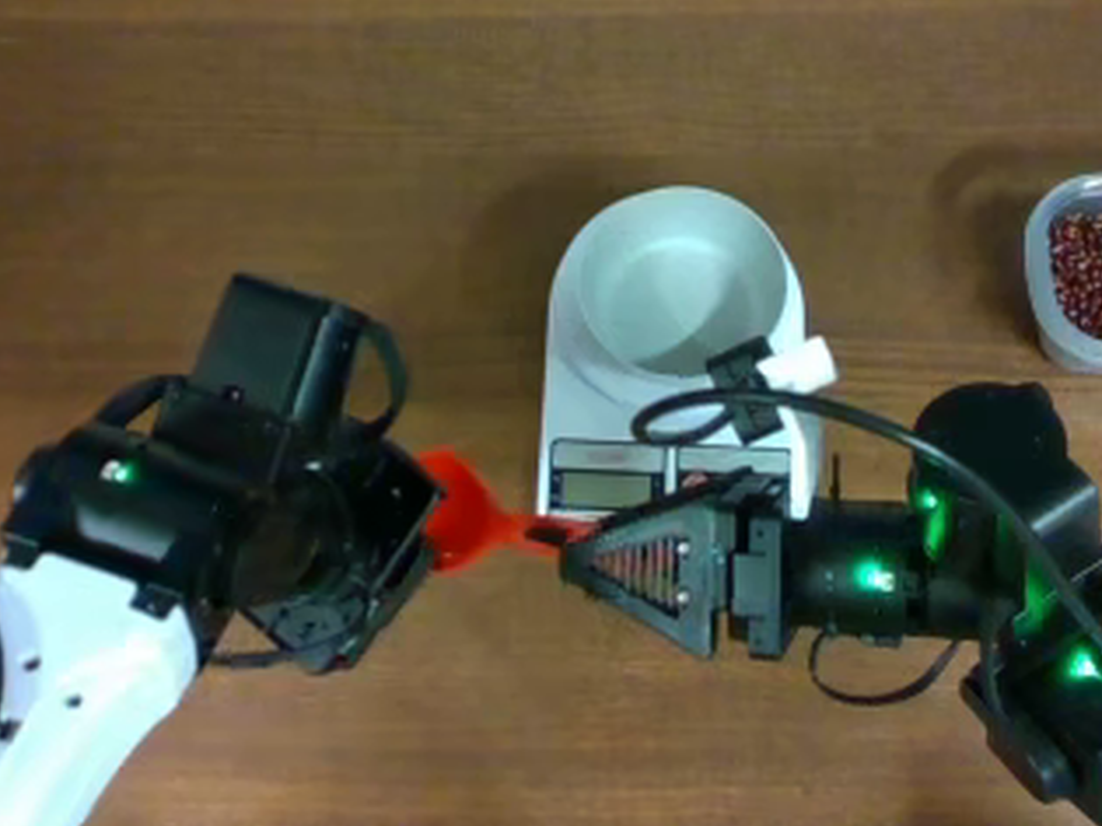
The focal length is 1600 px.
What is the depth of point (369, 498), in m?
0.699
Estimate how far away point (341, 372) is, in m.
0.626
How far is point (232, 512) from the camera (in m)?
0.536
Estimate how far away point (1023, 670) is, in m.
0.639
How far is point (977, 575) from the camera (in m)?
0.622
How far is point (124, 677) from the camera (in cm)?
49.8
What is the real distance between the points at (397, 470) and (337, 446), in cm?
3.3
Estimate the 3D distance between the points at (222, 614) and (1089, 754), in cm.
31.6
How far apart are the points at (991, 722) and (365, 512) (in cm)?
27.0
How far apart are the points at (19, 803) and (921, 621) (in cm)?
37.1
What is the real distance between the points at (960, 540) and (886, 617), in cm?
6.9
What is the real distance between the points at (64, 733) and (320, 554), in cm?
18.2
